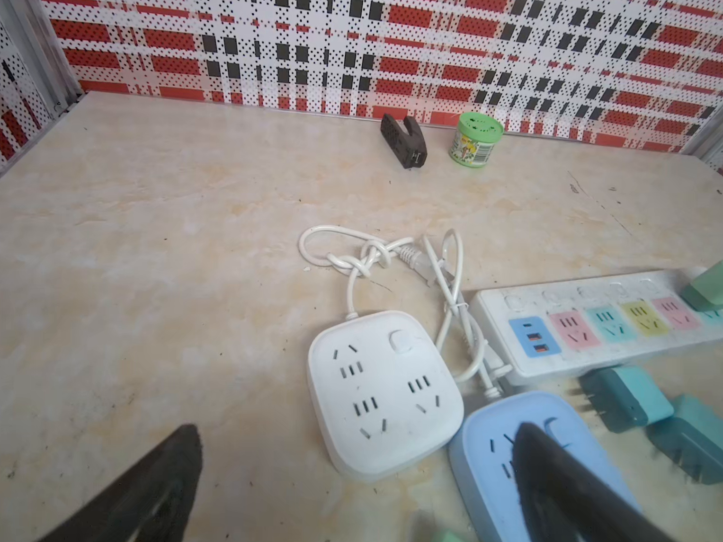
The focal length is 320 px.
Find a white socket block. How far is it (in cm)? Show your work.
Location: (385, 394)
Edge pixels: (317, 418), (446, 367)
Size in the image = sqrt((446 - 317)^2 + (418 - 367)^2) = 139 px
Actual size: about 9.9 cm
Distance = focal length * actual size / size in the image = 320 * 9.9 / 139 = 22.8 cm
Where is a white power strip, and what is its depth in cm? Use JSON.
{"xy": [562, 329], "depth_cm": 27.8}
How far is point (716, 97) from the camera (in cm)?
62.8
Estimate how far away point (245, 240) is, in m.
0.332
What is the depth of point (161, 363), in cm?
24.1
